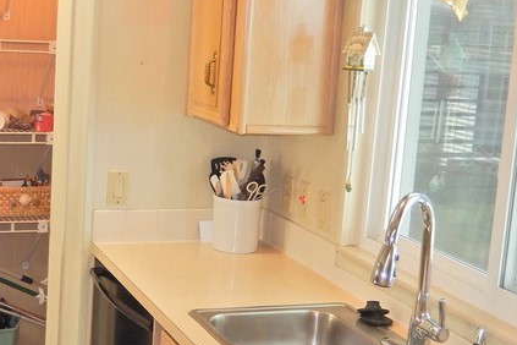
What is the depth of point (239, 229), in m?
2.884
